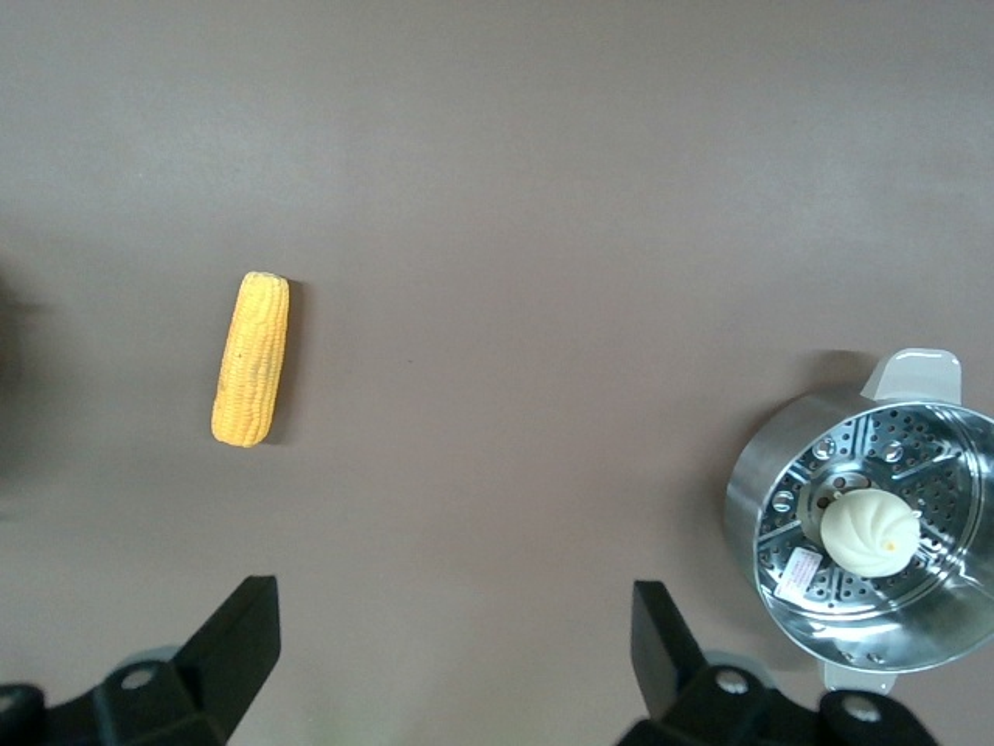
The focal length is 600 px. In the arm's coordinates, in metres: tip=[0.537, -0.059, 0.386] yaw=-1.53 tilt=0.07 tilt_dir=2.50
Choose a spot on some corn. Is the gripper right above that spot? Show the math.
Corn: at (257, 334)
Where the gripper would land: (503, 368)
Error right in the image: about -0.205 m
Error up in the image: about 0.037 m
Image right, in the arm's axes = (cos(yaw), sin(yaw)) = (cos(-1.53), sin(-1.53)) = (0.041, -0.999)
Image up, in the arm's axes = (-sin(yaw), cos(yaw)) = (0.999, 0.041)
Move = error right * image right + error up * image up = -0.205 * (0.041, -0.999) + 0.037 * (0.999, 0.041) = (0.029, 0.206) m
Goal = tip + move = (0.537, -0.059) + (0.029, 0.206) = (0.566, 0.147) m
Distance to move = sqrt(0.029^2 + 0.206^2) = 0.208 m
Lined up (within 0.02 m)? 0.208 >= 0.02, so no
